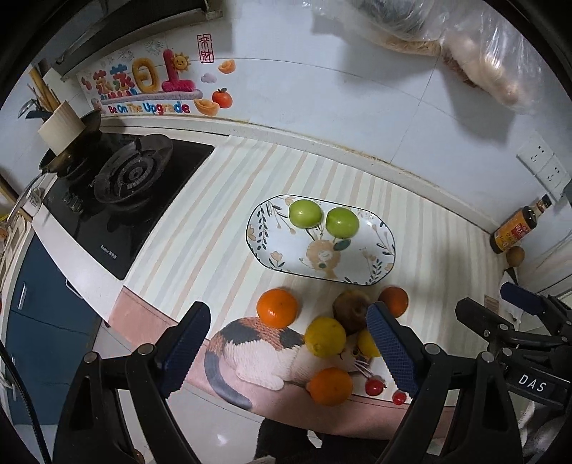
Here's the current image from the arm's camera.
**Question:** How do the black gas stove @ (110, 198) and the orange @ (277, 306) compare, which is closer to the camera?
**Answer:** The orange is the nearer one.

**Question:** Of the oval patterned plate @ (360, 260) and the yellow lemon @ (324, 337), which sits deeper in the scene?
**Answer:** The oval patterned plate.

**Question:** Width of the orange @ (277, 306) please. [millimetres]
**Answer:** Around 59 millimetres, I'd say.

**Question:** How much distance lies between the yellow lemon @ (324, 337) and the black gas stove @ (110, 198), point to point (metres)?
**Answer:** About 0.552 metres.

